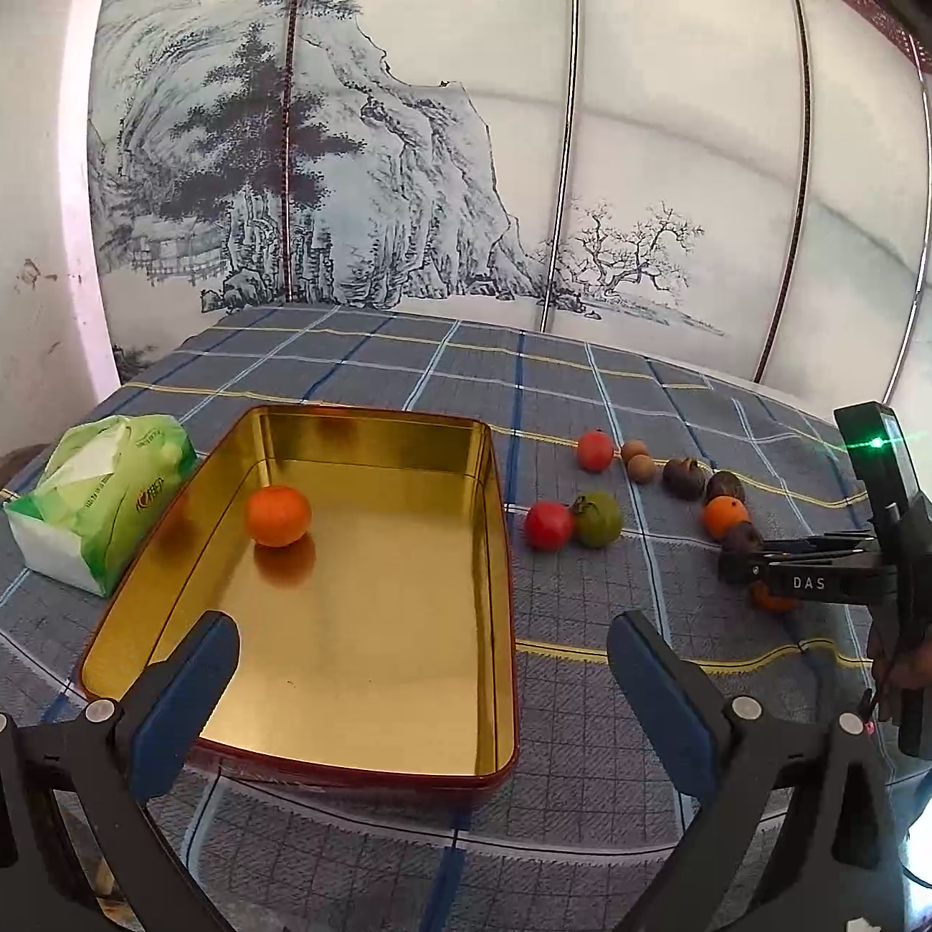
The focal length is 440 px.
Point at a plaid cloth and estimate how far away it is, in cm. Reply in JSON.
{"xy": [588, 816], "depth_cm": 13.9}
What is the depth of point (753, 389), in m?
0.59
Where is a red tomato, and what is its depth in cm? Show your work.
Location: (548, 525)
Edges: (523, 526), (573, 526)
Size in the image = 573 - 523 = 50 px
Actual size ≈ 3.1 cm
Depth = focal length × actual size / size in the image = 440 × 3.1 / 50 = 27.3 cm
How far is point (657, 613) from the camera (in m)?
0.23
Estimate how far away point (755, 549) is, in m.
0.23
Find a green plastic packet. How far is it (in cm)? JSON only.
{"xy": [113, 474], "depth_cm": 21.6}
